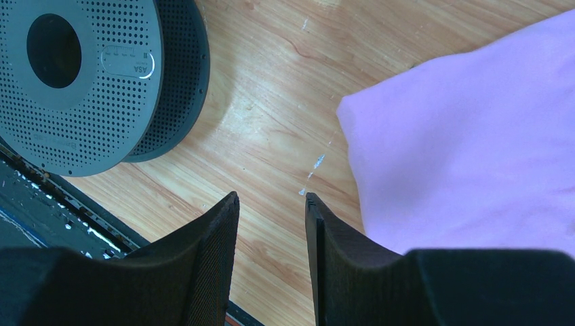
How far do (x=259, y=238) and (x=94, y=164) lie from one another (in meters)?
0.16

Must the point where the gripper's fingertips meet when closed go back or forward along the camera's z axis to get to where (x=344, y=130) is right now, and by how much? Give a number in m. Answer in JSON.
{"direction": "forward", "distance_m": 0.083}

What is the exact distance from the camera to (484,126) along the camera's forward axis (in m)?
0.19

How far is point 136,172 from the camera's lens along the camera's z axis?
307 mm

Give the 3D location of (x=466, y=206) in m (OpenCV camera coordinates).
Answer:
(0.128, 0.032, 0.203)

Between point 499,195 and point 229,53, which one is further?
point 229,53

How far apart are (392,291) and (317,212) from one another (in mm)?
74

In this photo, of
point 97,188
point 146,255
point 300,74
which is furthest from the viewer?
point 97,188

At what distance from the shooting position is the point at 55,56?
24.4 cm

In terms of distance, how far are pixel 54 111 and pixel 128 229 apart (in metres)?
0.15

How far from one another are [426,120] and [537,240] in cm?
11.2

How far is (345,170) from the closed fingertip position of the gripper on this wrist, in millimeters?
117

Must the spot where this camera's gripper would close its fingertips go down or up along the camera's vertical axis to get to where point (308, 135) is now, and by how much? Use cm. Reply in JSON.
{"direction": "up", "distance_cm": 4.2}

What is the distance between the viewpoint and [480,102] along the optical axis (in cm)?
18.9

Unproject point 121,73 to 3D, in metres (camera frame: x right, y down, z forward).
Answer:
(-0.119, -0.064, 0.211)

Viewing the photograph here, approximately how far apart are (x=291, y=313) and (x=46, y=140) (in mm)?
271

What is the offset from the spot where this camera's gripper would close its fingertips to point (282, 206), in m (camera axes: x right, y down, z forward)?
(0.004, 0.022, 0.122)

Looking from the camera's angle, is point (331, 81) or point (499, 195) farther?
point (331, 81)

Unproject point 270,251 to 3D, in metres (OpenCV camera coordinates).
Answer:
(-0.013, 0.088, 0.283)

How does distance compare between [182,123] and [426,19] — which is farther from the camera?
[182,123]

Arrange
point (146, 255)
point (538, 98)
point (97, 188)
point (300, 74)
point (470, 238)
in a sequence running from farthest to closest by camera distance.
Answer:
point (97, 188) → point (300, 74) → point (470, 238) → point (538, 98) → point (146, 255)

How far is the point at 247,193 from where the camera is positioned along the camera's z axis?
278 mm

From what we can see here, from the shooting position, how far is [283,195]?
0.27 meters

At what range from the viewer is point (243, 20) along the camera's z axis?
0.25 m

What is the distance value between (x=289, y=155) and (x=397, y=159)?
9.2 centimetres

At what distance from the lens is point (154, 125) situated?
0.29m

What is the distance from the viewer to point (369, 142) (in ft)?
0.70
